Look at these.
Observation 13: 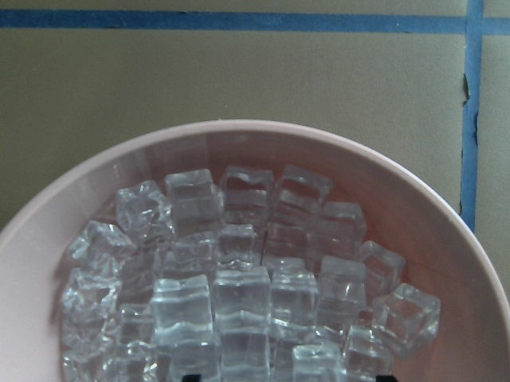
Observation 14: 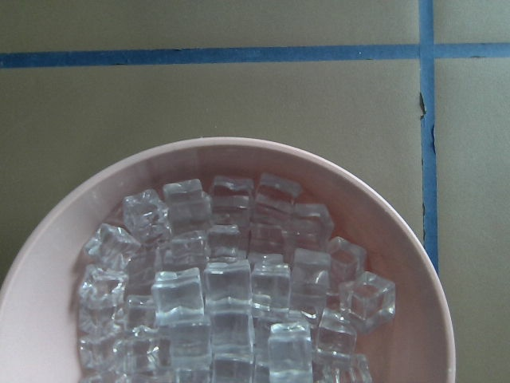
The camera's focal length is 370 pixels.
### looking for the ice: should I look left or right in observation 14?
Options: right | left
left

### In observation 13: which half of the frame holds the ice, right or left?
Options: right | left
right

